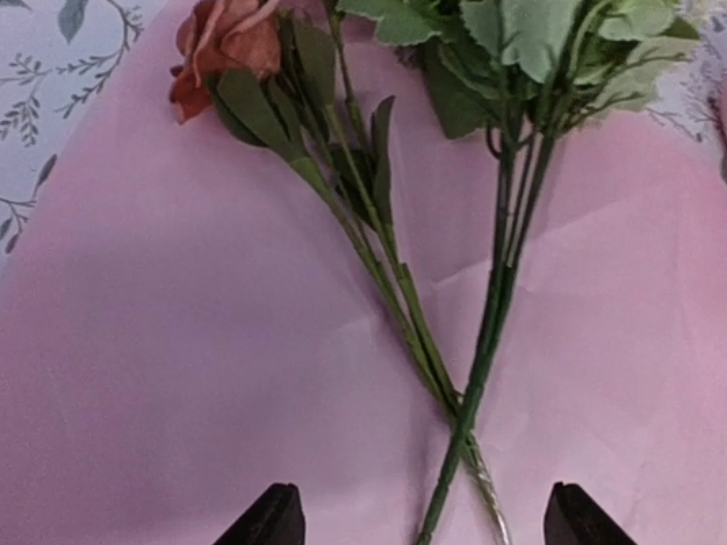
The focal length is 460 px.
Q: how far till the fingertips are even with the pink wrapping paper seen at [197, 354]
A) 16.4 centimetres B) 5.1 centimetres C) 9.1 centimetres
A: B
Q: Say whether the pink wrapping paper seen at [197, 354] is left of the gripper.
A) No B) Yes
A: B
